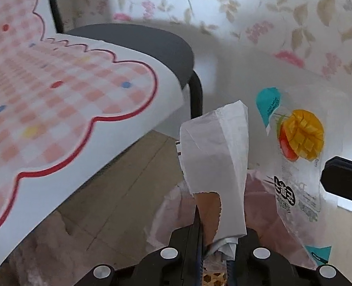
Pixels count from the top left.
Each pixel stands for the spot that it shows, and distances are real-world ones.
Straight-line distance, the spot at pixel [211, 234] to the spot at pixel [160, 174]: 0.62 m.
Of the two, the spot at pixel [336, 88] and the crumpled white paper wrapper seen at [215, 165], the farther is the spot at pixel [336, 88].
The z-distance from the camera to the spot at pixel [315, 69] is 0.41 m.
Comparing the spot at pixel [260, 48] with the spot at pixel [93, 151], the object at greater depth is the spot at pixel [260, 48].
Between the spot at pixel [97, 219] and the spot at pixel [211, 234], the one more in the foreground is the spot at pixel [211, 234].
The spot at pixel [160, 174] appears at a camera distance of 0.69 m.
